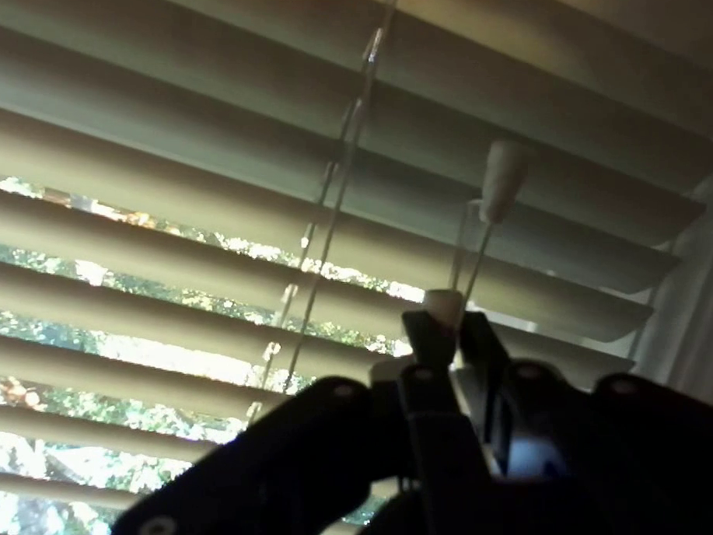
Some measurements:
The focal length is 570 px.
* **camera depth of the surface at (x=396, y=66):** 16.8 centimetres
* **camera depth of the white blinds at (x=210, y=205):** 16.5 centimetres
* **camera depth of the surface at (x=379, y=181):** 17.4 centimetres
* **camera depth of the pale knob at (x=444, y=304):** 17.3 centimetres
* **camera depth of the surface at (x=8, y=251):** 15.9 centimetres
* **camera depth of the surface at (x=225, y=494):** 8.9 centimetres
